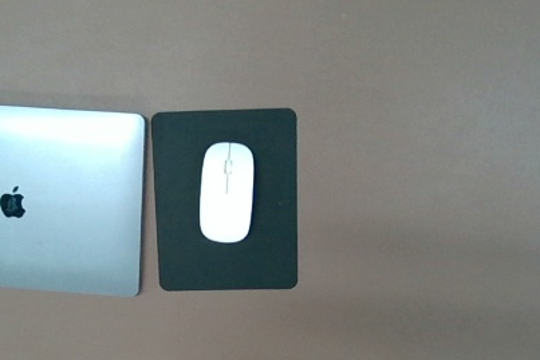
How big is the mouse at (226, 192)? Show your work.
Physical size ≈ 11.3 cm
Endpoints: (224, 243), (229, 142)
Size in the image = √((229 - 224)² + (243 - 142)²) = 101 px
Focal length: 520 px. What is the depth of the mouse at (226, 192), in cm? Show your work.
Distance from the camera = focal length · physical size / size in the image = 520 · 11.3 / 101 = 58.2 cm
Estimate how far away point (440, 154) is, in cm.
58.7
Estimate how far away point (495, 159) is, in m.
0.59
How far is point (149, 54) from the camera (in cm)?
57.6
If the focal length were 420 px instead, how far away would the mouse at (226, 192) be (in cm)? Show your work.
Distance from the camera = focal length · physical size / size in the image = 420 · 11.3 / 101 = 47.0 cm
